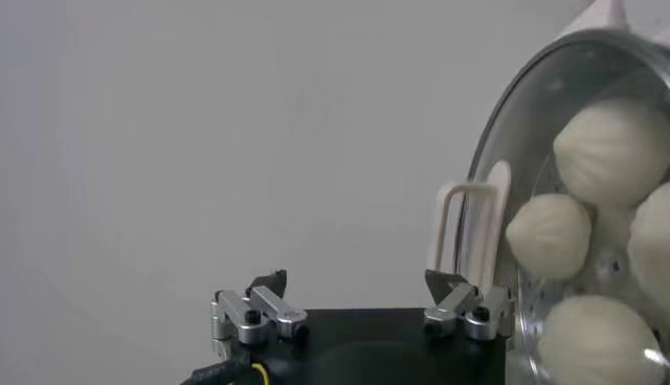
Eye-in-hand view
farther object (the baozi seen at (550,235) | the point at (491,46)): point at (491,46)
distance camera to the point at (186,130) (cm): 58.3
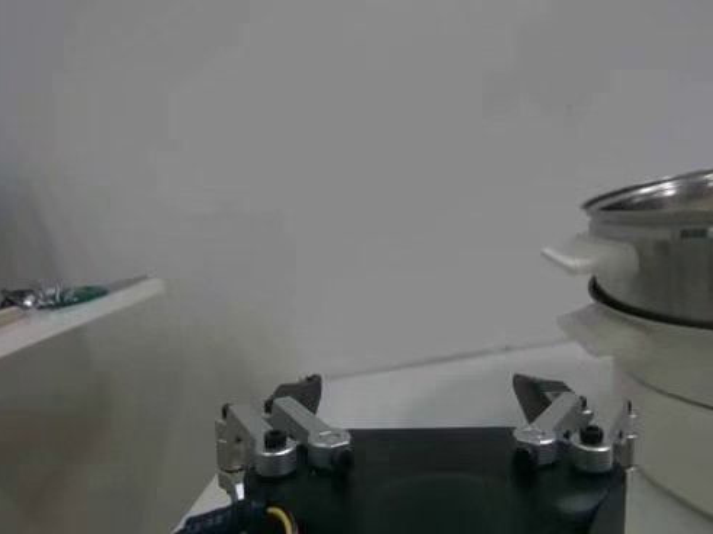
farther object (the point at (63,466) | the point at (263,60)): point at (63,466)
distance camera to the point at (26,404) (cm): 90.5
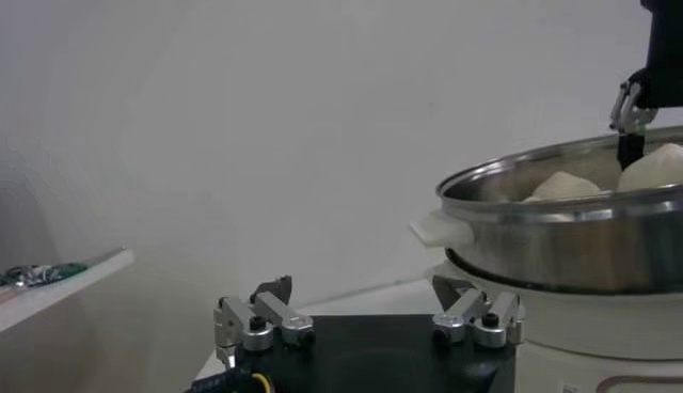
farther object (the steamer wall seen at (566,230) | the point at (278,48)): point at (278,48)
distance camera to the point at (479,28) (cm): 62.2
